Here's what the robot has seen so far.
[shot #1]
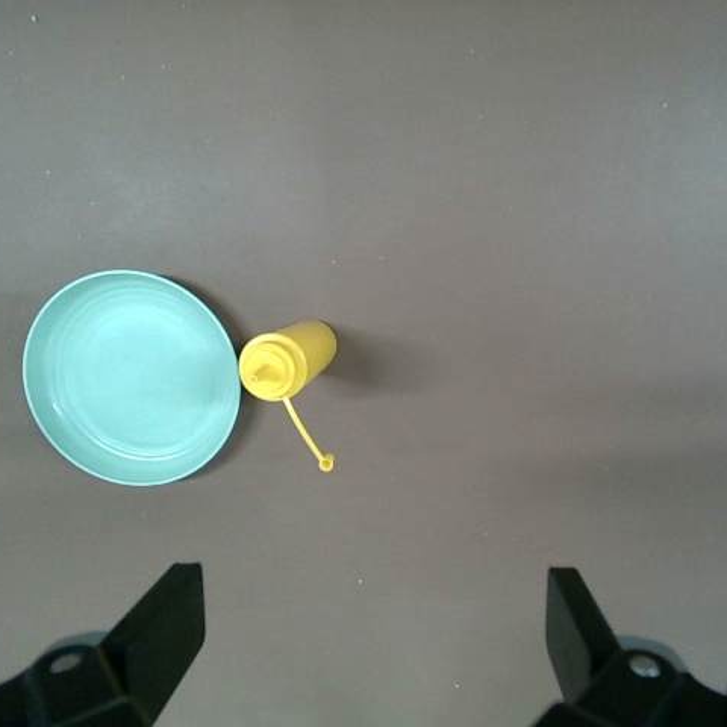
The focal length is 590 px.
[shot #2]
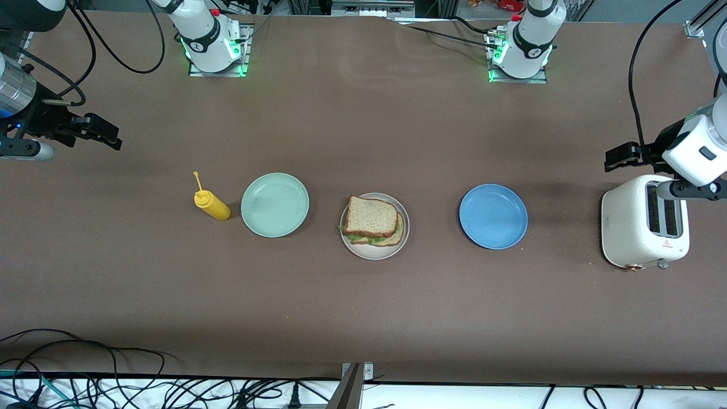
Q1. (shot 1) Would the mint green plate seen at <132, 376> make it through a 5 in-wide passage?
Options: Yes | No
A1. No

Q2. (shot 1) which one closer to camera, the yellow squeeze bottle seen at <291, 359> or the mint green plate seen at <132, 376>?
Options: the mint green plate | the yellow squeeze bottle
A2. the yellow squeeze bottle

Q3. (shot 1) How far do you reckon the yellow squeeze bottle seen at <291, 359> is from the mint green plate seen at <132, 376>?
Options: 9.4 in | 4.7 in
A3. 9.4 in

